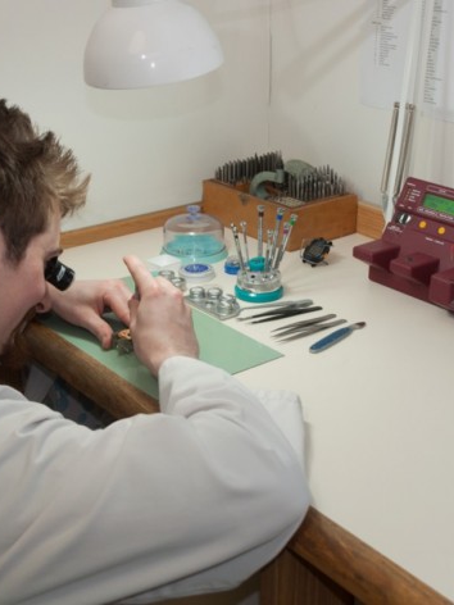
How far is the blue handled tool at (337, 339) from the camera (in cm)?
149.5
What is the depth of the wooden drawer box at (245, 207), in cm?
197.0
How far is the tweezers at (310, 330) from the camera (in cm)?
154.6
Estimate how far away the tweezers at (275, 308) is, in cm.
164.2
